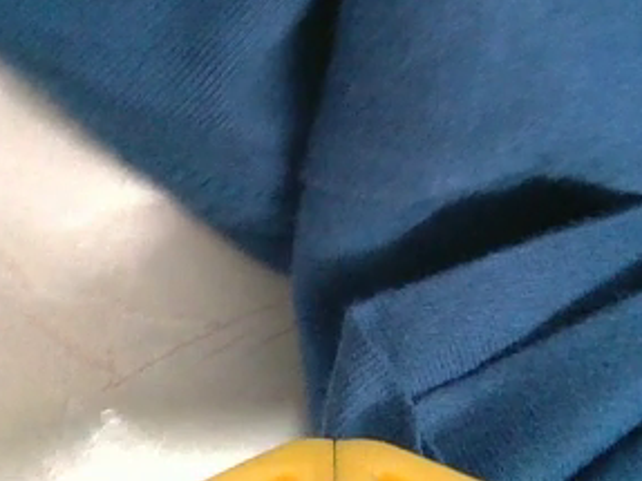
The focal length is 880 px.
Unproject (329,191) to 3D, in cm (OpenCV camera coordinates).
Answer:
(0.1, -0.6, 10.0)

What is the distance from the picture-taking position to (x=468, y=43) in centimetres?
9.1

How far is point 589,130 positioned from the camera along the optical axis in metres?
0.10

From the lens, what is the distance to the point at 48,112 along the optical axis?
0.10 m

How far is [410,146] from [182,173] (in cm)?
2.9

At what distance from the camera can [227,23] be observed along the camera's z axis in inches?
3.61

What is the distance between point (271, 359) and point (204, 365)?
0.034 ft

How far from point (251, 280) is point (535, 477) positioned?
0.04 metres

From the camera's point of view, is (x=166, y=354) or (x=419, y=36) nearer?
(x=419, y=36)

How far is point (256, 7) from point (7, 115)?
31 mm

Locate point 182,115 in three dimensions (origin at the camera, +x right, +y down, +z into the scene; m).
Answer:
(-0.015, -0.014, 0.096)

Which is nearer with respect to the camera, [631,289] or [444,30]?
[444,30]

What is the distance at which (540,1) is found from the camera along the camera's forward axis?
0.09m

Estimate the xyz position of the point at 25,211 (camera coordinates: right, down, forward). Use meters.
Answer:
(-0.034, -0.003, 0.102)

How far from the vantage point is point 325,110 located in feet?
0.32

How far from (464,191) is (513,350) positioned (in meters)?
0.02

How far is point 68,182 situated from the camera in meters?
0.10

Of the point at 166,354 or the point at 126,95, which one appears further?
the point at 166,354

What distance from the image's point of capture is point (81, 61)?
9.3 centimetres

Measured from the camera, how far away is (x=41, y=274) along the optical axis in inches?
4.12
